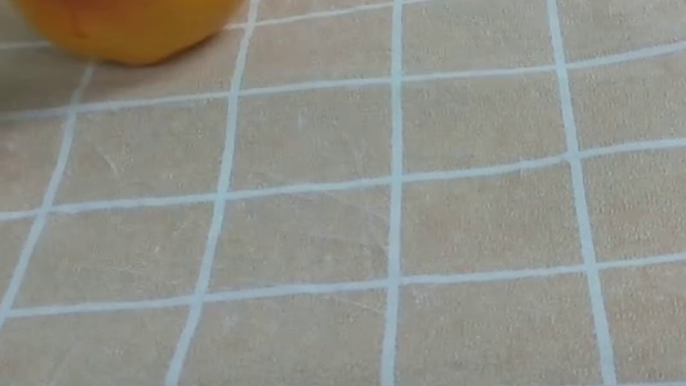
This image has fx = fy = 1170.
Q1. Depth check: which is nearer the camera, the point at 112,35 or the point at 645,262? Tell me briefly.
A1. Should be the point at 645,262.

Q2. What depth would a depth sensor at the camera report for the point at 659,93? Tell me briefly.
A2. The point at 659,93 sits about 0.322m away.

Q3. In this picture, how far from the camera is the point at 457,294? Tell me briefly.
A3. That's 0.283m.

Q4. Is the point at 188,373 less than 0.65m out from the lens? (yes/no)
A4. Yes

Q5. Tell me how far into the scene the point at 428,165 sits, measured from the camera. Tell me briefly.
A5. Its depth is about 0.317m.

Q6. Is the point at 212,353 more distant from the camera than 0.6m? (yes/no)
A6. No

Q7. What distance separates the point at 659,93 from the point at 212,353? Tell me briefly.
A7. My estimate is 0.142m.

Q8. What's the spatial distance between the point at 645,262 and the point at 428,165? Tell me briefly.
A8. I get 0.067m.

